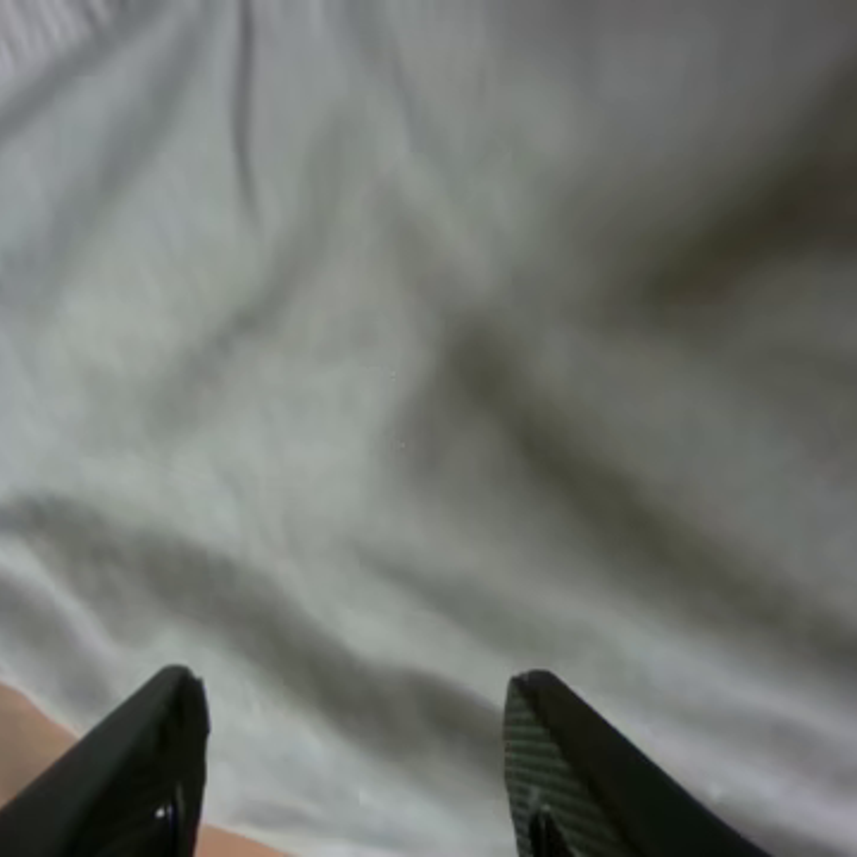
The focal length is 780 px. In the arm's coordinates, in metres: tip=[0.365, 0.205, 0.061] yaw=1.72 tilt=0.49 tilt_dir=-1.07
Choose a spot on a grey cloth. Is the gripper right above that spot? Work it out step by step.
Grey cloth: at (398, 348)
Where the gripper would land: (520, 426)
Offset right in the picture ≈ -0.026 m
Offset up in the picture ≈ 0.010 m
Picture right, in the arm's axes = (cos(yaw), sin(yaw)) = (cos(1.72), sin(1.72)) = (-0.149, 0.989)
Picture up, in the arm's axes = (-sin(yaw), cos(yaw)) = (-0.989, -0.149)
Move = offset right × picture right + offset up × picture up = -0.026 × (-0.149, 0.989) + 0.010 × (-0.989, -0.149) = (-0.006, -0.027) m
Target = tip + move = (0.365, 0.205) + (-0.006, -0.027) = (0.359, 0.178) m
Length of the move = √((-0.006)² + (-0.027)²) = 0.028 m
Lined up (within 0.02 m)? 0.028 ≥ 0.02, so no
